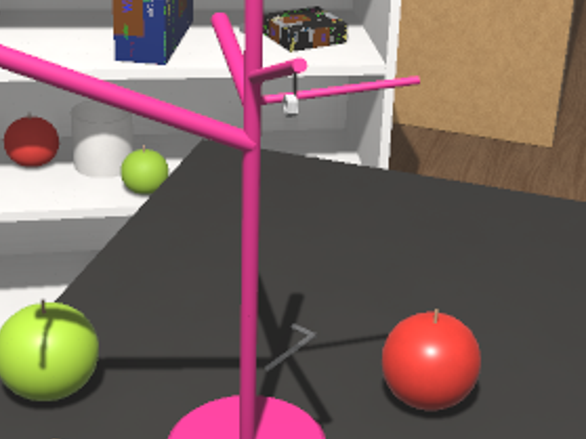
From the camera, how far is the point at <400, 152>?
106.8in
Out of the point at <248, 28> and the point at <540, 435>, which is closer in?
the point at <248, 28>
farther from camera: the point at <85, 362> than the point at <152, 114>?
yes
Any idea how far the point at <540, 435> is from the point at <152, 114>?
14.3in
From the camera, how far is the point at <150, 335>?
35.7in
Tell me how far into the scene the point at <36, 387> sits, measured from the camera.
31.7in
